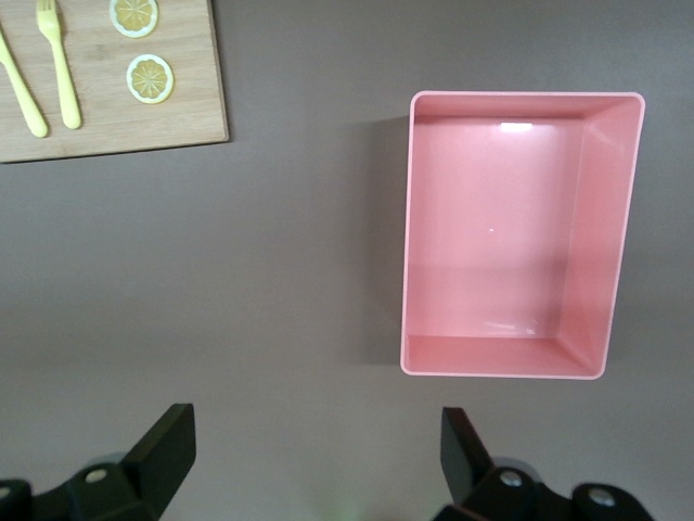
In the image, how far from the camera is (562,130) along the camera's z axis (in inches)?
20.56

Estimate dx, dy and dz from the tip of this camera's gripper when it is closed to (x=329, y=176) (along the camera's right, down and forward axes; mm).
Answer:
(-16, -172, 385)

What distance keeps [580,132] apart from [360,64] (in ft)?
0.95

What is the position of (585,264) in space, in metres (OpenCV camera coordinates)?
(0.294, 0.003, 0.522)

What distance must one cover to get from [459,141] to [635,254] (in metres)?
0.28

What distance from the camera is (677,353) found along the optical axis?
57.4 centimetres

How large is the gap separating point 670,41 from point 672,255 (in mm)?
262

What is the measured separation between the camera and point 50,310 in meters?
0.61

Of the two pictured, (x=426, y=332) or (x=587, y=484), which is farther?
(x=426, y=332)

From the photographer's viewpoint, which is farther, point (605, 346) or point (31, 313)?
point (31, 313)

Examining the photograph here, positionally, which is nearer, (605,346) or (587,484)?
(587,484)

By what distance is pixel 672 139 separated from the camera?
1.696 ft

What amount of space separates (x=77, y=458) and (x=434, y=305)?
0.61 metres

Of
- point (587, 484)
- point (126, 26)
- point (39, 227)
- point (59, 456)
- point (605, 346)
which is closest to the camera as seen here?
point (587, 484)

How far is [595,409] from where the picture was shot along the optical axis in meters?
0.60

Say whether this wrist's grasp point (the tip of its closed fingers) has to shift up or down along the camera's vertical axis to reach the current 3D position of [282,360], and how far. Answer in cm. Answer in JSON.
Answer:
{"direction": "down", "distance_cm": 8.3}

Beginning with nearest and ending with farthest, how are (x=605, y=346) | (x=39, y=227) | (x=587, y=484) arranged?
(x=587, y=484) → (x=605, y=346) → (x=39, y=227)

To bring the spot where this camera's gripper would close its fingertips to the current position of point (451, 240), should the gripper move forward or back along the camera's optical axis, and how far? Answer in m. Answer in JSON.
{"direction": "forward", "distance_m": 0.393}

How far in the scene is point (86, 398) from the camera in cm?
63.5

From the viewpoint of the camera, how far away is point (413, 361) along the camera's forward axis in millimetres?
513

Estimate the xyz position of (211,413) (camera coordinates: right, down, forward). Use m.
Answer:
(-0.208, 0.227, 0.631)

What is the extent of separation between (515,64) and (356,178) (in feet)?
0.78

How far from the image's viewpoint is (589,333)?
51.3cm

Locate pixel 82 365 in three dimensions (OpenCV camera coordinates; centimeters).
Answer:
(-40.0, 15.4, 62.3)

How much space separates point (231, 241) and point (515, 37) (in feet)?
1.45

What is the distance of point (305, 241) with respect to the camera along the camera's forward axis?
0.57 meters

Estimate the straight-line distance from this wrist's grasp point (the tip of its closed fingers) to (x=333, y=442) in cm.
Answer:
51.4
